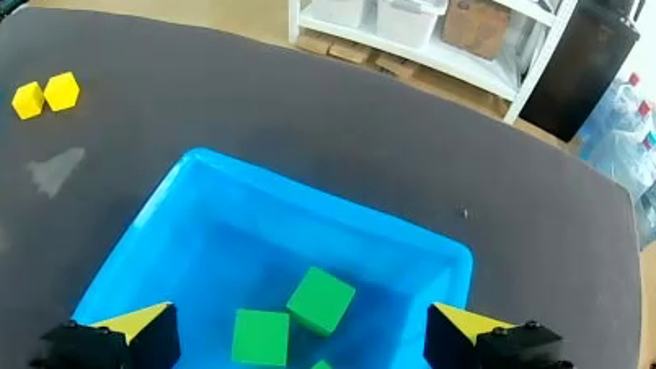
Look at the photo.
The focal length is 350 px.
Input: From the viewpoint of someone facing the lens, which side is the green cube near (x=320, y=301) on when compared to the yellow cube near (x=62, y=88), right or left?
Output: left
Input: If you trim the photo inward from its left edge, which gets cut off first, the green cube near (x=320, y=301) or the yellow cube near (x=62, y=88)?
Output: the yellow cube
Input: If a flash went off at the camera, which object would its light reach first, the green cube near (x=320, y=301) or the yellow cube near (x=62, y=88)?
Output: the green cube
